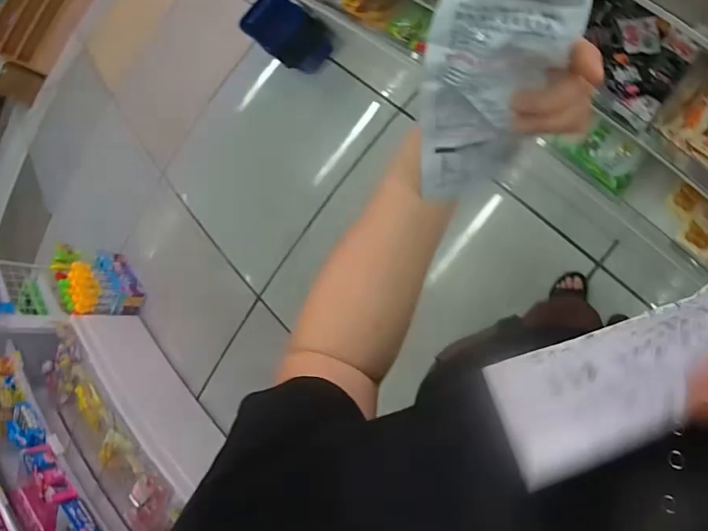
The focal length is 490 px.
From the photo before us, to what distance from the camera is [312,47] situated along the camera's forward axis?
1.557 metres

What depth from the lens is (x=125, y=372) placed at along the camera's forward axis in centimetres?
154.5

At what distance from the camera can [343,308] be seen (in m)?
0.362

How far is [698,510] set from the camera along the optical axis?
0.161 m

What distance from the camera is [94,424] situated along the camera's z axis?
1.409m

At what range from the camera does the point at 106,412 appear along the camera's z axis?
130.1cm

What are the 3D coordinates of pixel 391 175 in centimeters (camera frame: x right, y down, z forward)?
(2.6, -6.5, 35.1)

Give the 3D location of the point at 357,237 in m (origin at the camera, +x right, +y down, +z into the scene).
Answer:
(0.003, -0.020, 0.359)

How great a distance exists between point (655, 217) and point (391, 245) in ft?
2.353

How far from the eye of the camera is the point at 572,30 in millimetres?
219

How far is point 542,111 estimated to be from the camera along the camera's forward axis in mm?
263

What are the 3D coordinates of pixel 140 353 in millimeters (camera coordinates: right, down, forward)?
(-802, 304, 1645)

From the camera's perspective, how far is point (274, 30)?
4.944ft
